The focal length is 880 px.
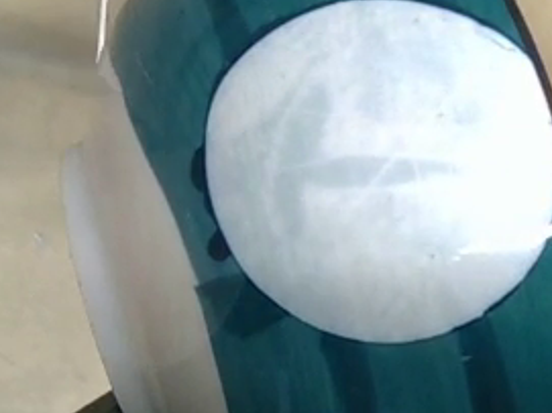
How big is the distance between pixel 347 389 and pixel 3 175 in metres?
0.199

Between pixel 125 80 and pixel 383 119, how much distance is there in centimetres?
3.4

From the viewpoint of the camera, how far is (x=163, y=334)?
0.364ft

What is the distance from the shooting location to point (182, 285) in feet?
0.351

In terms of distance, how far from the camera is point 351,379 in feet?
0.333

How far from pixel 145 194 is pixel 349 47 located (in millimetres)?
30

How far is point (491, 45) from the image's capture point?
10.4 centimetres

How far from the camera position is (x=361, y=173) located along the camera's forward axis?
101 millimetres

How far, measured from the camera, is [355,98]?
103 millimetres

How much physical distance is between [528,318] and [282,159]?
34 millimetres

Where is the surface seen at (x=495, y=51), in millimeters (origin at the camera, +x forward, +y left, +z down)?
(104, -27, -19)

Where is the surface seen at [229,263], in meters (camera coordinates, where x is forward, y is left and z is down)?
(0.103, 0.005, 0.007)

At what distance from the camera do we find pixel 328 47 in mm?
105

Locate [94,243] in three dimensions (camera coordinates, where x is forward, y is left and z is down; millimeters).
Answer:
(116, 22, 5)

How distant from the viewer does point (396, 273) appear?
9.9 cm

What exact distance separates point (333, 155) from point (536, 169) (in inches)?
0.95

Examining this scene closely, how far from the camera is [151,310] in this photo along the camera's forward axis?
11.1 cm
